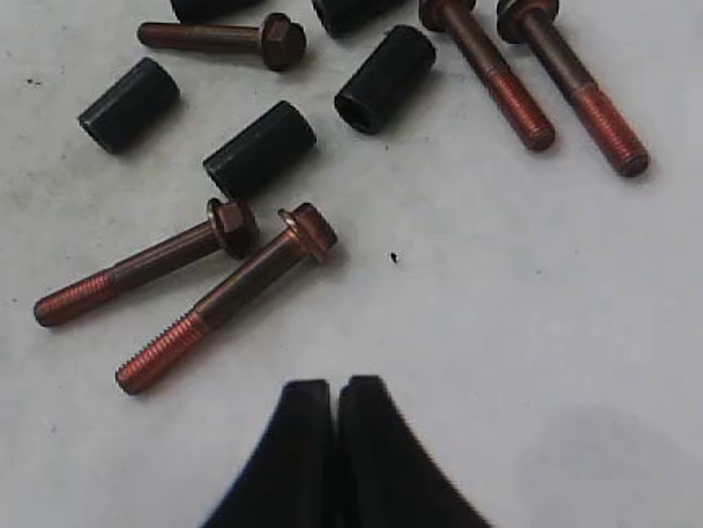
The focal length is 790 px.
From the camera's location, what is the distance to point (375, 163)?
0.793 feet

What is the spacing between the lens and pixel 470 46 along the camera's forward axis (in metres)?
0.250

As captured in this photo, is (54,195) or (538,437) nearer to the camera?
(538,437)

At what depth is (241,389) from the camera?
0.703 ft

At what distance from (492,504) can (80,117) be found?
18.7cm

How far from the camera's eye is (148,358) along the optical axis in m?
0.223

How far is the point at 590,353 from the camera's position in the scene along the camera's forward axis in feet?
0.631

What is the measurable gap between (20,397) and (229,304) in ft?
0.223

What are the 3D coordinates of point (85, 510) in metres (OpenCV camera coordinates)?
(-0.069, 0.064, 0.209)

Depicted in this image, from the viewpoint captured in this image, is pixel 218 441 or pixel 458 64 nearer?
pixel 218 441

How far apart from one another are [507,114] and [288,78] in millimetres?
80

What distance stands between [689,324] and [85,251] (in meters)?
0.179

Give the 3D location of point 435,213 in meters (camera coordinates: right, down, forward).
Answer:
(0.024, -0.014, 0.226)

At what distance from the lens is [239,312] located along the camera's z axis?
0.230 meters

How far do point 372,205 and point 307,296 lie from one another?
3.4cm

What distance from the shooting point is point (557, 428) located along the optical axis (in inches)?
7.31

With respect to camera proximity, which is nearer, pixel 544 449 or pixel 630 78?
pixel 544 449

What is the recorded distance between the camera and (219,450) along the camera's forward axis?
207 mm

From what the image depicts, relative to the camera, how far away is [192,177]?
26.0 centimetres

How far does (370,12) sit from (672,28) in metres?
0.099

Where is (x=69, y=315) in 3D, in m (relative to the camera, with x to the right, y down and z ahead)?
(-0.087, 0.016, 0.244)
